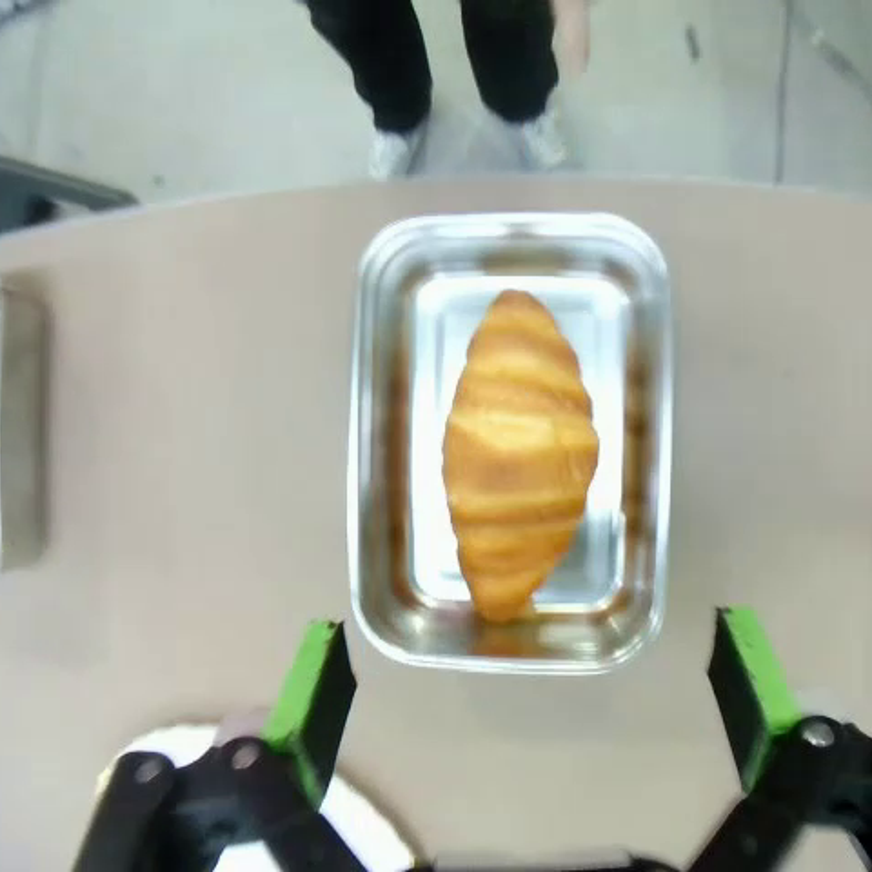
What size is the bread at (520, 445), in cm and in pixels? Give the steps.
Physical size ≈ 13.0 cm
Opposite edges: (476, 606), (555, 323)
Apparent size = √((555 − 476)² + (606 − 323)²) = 294 px
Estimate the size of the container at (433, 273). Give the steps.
Physical size ≈ 18.6 cm
Opposite edges: (502, 671), (517, 216)
Apparent size = √((517 − 502)² + (671 − 216)²) = 455 px
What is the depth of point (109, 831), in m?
0.078
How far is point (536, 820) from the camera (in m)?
0.316
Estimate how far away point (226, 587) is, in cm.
32.5
